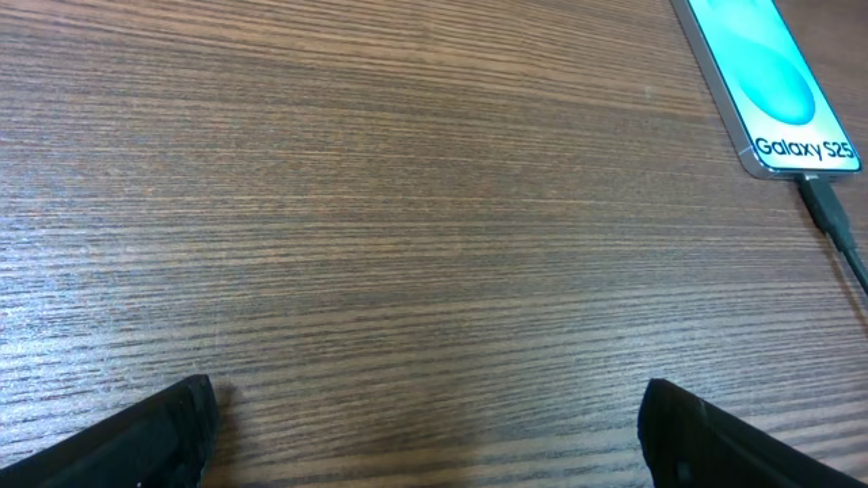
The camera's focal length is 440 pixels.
Along where the gripper points, the separation between its tips and the phone is 13 cm.
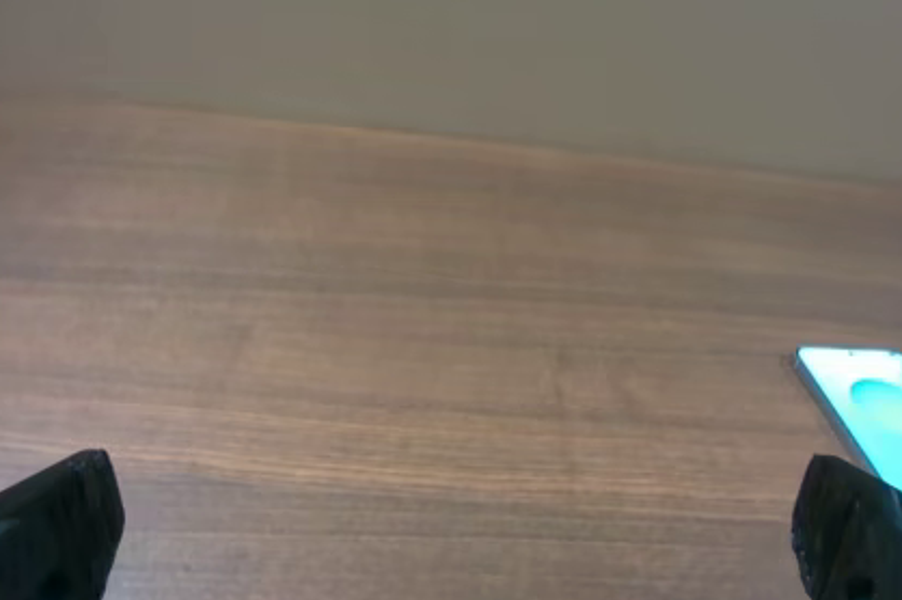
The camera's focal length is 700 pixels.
Along where the gripper points, the separation between its tips and the phone is 21 cm.
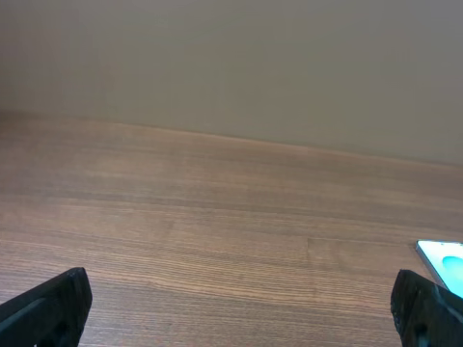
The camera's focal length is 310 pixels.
Along where the gripper points, the separation between its tips and the phone is 19 cm.
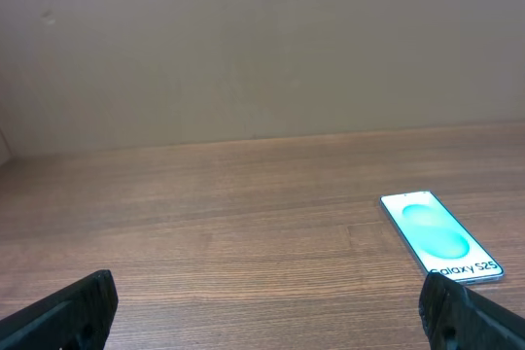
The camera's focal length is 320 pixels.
Along where the gripper points, the separation between its tips and the phone is 18 cm.
